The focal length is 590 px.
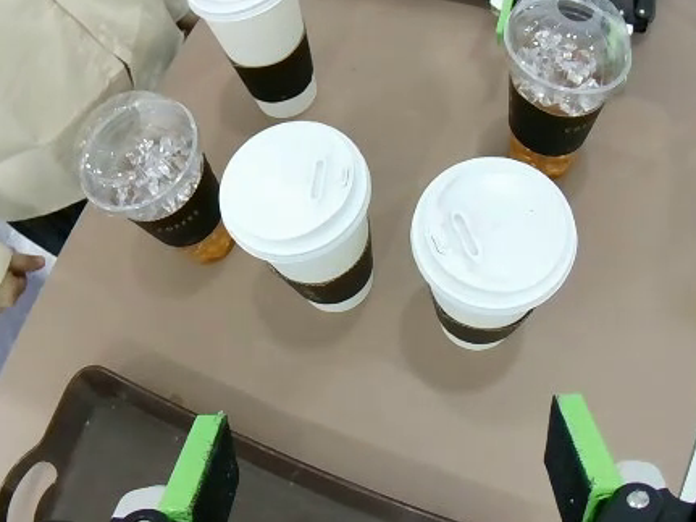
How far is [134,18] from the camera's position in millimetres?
586

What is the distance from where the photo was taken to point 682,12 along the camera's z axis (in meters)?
0.535

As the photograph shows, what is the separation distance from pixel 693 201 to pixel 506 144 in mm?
182

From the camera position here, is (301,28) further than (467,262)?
Yes

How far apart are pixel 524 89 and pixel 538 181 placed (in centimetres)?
10.7

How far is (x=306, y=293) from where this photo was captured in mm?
429

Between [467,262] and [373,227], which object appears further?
[373,227]

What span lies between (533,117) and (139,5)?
45.4cm

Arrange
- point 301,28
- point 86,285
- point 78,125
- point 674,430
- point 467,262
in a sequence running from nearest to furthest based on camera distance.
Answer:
point 467,262 → point 674,430 → point 301,28 → point 86,285 → point 78,125

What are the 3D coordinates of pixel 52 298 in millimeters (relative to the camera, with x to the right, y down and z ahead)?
(-286, 38, 518)

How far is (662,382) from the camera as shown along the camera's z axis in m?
0.414

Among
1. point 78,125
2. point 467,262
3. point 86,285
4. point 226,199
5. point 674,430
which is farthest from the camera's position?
point 78,125

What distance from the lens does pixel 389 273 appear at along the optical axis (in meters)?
0.480

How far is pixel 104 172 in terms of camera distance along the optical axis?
0.369m

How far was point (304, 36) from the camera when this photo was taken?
1.571 ft

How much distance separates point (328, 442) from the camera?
43.7 cm

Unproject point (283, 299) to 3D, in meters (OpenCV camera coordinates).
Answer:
(-0.054, 0.032, 0.485)

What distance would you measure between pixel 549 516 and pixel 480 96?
0.371m

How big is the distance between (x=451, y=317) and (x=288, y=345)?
6.26 inches

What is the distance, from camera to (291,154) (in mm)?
339

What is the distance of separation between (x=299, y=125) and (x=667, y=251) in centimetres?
32.9

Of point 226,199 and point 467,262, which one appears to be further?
point 226,199

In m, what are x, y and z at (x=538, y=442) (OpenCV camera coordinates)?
(0.145, 0.137, 0.415)
